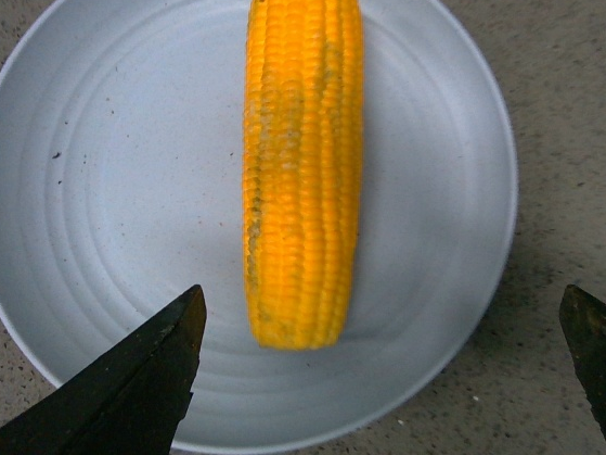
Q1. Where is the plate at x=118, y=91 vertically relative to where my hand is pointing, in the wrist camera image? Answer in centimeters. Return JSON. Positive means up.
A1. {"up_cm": 1.3}

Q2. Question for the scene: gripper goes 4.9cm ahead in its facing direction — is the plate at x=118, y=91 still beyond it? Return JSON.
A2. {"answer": true}

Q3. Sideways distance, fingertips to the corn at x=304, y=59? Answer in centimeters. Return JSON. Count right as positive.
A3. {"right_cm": -2.1}

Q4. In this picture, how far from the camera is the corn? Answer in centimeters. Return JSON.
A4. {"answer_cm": 15.6}

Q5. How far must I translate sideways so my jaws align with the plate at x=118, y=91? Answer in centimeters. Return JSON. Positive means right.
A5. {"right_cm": -11.1}

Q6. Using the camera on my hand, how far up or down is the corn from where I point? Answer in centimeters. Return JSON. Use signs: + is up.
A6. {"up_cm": 3.6}

